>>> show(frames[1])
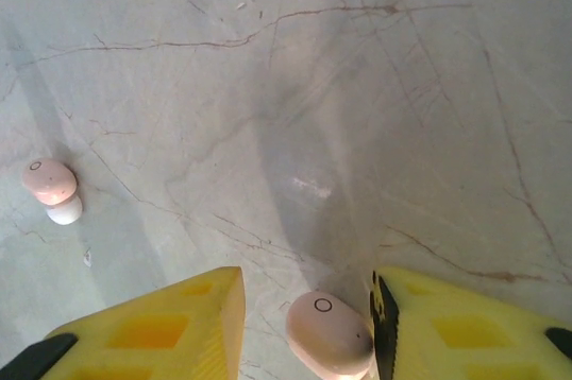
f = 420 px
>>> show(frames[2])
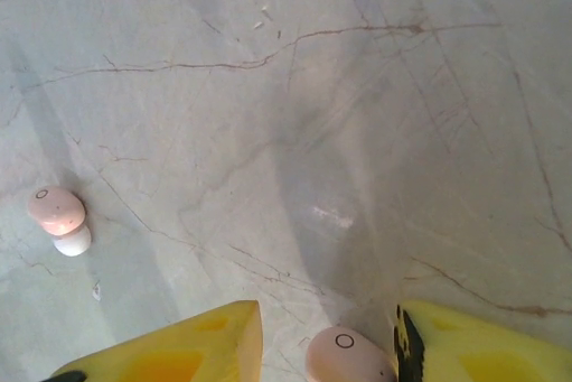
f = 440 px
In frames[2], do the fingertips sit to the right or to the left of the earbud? right
